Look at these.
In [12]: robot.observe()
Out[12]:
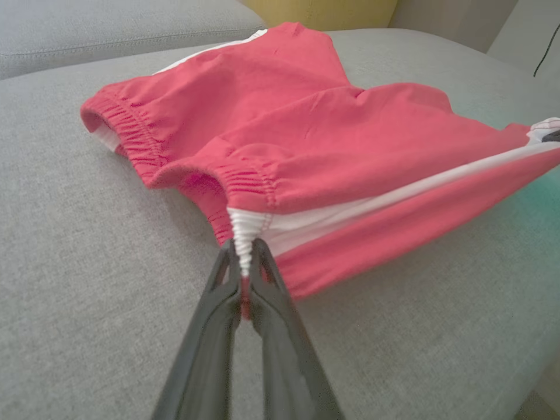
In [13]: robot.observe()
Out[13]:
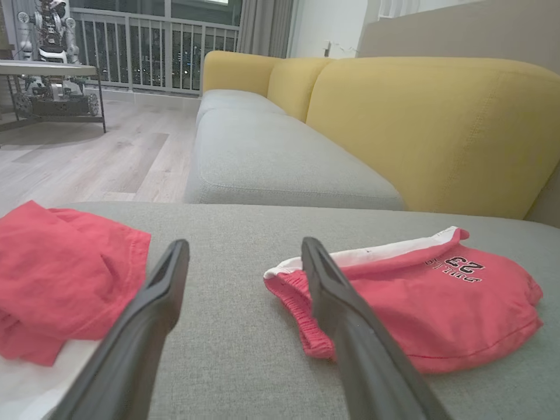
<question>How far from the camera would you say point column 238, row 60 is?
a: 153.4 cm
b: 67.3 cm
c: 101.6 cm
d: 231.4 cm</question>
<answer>d</answer>
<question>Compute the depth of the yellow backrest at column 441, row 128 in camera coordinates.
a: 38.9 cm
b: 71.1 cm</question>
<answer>b</answer>
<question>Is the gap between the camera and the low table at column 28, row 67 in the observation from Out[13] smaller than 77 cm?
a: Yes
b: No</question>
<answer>b</answer>
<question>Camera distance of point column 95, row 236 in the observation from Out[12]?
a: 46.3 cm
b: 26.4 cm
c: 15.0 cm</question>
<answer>c</answer>
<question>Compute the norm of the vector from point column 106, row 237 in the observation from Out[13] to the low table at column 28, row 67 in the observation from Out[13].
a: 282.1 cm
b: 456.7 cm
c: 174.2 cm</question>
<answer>c</answer>
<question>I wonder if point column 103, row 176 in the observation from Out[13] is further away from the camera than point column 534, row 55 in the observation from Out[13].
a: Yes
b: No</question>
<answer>a</answer>
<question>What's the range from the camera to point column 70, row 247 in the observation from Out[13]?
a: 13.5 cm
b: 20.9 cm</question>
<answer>b</answer>
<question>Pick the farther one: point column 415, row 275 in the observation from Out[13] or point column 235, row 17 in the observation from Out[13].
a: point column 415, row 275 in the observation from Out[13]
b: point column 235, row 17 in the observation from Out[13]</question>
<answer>b</answer>
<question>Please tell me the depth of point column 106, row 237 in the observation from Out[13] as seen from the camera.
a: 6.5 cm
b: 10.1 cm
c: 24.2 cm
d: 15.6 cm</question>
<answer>c</answer>
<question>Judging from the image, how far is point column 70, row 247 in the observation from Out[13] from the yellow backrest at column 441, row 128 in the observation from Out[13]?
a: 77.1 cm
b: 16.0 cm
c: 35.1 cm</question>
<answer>a</answer>
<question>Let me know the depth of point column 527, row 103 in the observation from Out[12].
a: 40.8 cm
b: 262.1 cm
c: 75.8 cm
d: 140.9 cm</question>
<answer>a</answer>
